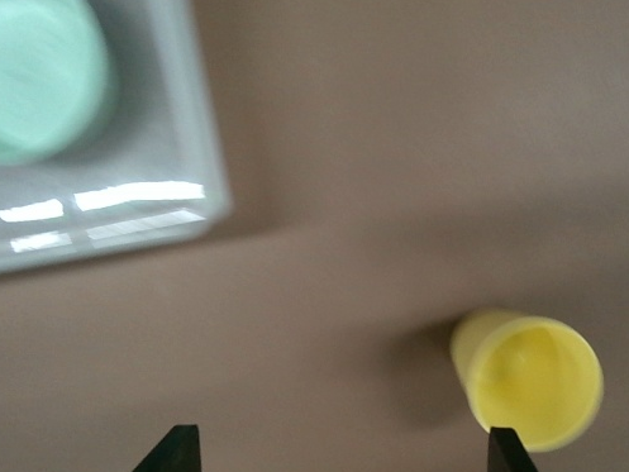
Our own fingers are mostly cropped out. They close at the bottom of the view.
Query: What planar move lines the claw up with the bowl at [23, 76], no forward motion? (Unit: centimetres)
Result: The offset is 21.4 cm to the left and 17.3 cm up.
Query: Is the cup on the gripper's right or left side?
Result: The answer is right.
Query: how far is the cup in front of gripper along the direction its pointing
(Unit: centimetres)
Result: The cup: 16.2 cm.
Query: Depth to the bowl, please. (Unit: centimetres)
Result: 31.0 cm from the camera.
